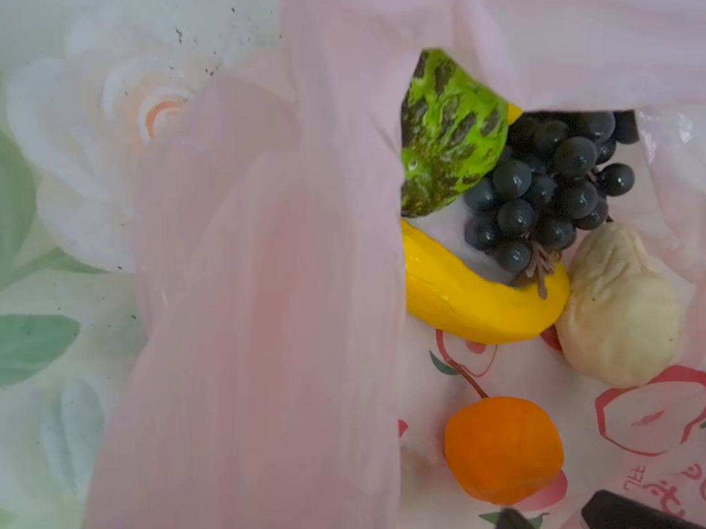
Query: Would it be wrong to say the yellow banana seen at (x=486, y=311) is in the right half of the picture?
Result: no
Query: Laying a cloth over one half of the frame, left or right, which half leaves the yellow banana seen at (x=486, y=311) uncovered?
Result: left
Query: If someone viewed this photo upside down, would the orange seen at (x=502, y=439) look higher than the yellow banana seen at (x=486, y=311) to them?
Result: yes
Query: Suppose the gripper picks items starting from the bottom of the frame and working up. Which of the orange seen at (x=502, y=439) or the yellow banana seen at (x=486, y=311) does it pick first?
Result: the orange
